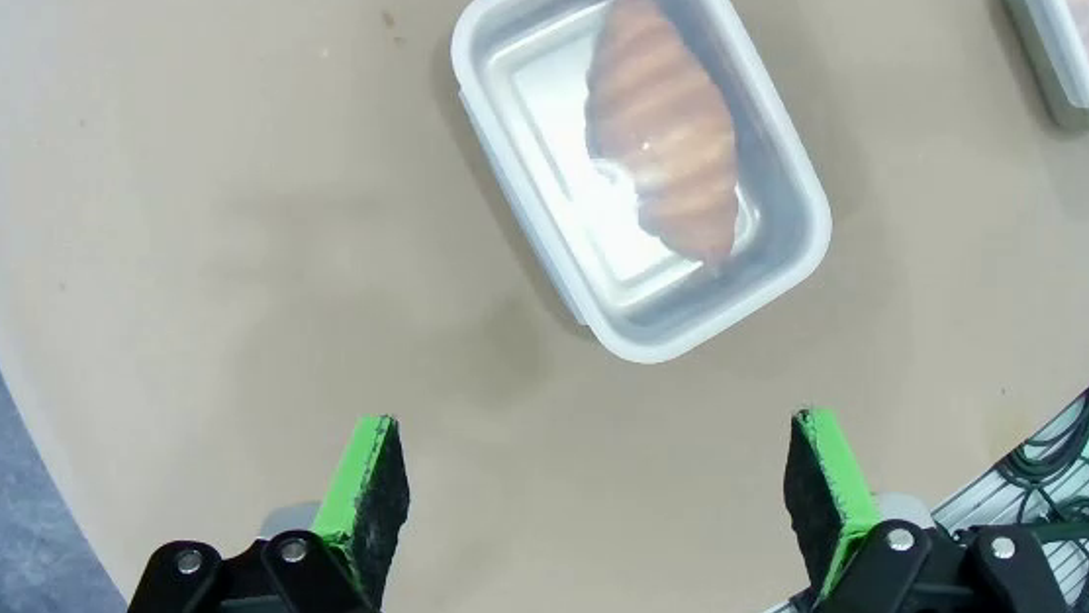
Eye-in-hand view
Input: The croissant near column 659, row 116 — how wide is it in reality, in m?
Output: 0.063 meters.
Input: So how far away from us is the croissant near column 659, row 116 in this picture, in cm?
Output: 34.1 centimeters.
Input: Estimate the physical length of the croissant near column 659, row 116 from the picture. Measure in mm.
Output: 122 millimeters.
